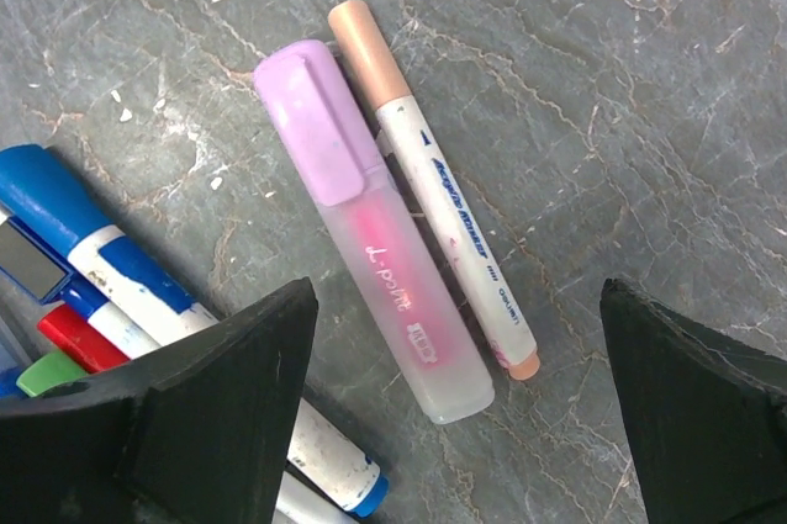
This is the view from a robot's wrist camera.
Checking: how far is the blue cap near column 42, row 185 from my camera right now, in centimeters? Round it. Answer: roughly 14 cm
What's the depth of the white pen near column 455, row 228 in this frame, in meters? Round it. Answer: roughly 0.16 m
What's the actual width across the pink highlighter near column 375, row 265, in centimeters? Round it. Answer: roughly 2 cm
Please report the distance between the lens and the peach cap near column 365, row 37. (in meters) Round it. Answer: roughly 0.15 m
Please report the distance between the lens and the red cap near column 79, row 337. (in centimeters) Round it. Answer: roughly 15 cm
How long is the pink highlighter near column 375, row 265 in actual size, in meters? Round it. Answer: roughly 0.12 m
